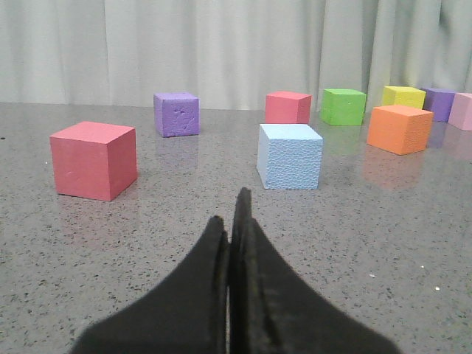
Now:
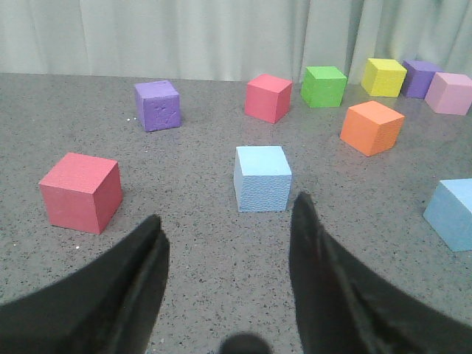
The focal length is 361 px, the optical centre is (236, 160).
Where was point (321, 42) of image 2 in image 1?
[336, 70]
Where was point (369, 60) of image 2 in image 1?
[386, 87]
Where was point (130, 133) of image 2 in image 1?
[147, 137]
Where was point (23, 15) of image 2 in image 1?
[52, 46]
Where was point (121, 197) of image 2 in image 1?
[135, 175]
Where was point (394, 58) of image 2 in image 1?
[410, 85]
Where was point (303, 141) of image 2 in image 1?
[328, 145]
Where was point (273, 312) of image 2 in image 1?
[315, 264]
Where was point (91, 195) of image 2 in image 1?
[105, 145]
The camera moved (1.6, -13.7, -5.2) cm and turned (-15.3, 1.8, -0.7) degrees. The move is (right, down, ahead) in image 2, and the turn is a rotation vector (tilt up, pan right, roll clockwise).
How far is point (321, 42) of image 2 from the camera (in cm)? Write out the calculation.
Match in image 1: (336, 70)
Lens distortion: small
Corrected for the turn = (336, 70) rotated by (15.3, -1.8, 0.7) degrees = (336, -40)
Shift in y = -40 − 42 = -82 px
Pixels from centre = -40 − 160 = -200 px
Depth = (focal length × move down − pixels from centre × move ahead) ÷ shift = (361 × (-13.7) − (-200) × (-5.2)) ÷ (-82) = (-4945.7 − 1040) ÷ (-82) = -5985.7 ÷ (-82) = 73.0 cm
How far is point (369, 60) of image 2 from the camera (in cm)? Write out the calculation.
Match in image 1: (386, 87)
Lens distortion: small
Corrected for the turn = (386, 87) rotated by (15.3, -1.8, 0.7) degrees = (388, -18)
Shift in y = -18 − 60 = -78 px
Pixels from centre = -18 − 160 = -178 px
Depth = (focal length × move down − pixels from centre × move ahead) ÷ shift = (361 × (-13.7) − (-178) × (-5.2)) ÷ (-78) = (-4945.7 − 925.6) ÷ (-78) = -5871.3 ÷ (-78) = 75.3 cm
